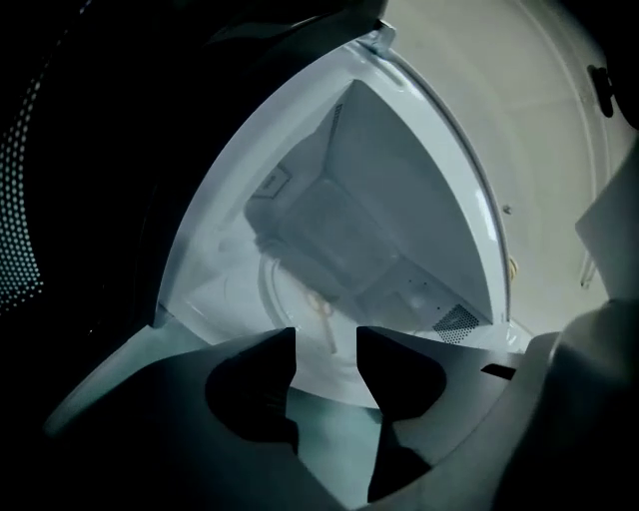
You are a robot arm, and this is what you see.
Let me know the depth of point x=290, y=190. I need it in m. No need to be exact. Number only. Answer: 0.26
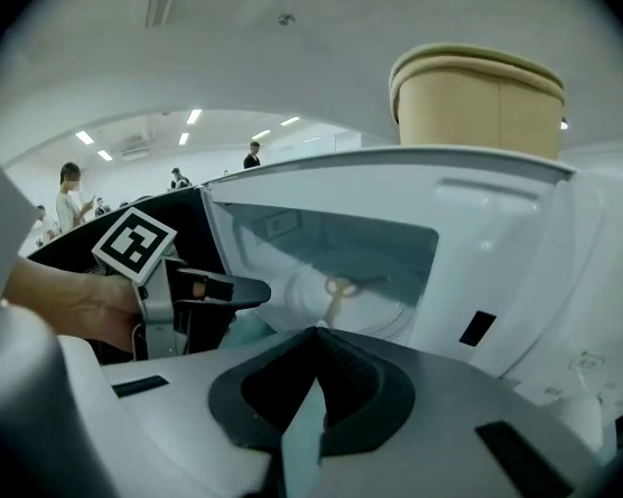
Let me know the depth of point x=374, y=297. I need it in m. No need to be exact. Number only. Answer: 0.28
